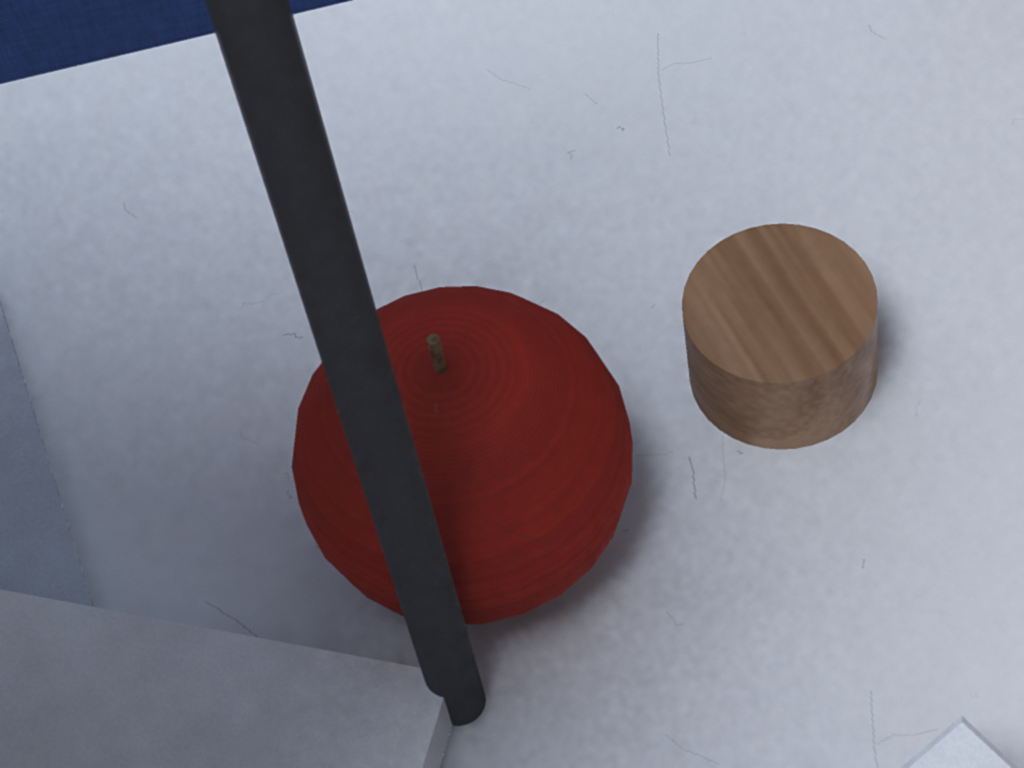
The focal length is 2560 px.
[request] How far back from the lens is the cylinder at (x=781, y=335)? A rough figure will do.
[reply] 537 millimeters
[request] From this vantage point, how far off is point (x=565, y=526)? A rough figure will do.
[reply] 499 millimeters
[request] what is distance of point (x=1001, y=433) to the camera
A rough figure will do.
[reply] 548 millimeters
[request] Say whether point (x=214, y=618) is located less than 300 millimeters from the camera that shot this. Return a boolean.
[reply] false
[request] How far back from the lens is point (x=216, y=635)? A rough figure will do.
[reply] 526 millimeters
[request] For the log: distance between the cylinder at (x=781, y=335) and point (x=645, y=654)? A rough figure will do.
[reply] 73 millimeters
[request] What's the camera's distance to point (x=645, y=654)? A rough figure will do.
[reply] 529 millimeters
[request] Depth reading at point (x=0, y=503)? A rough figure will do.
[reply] 566 millimeters
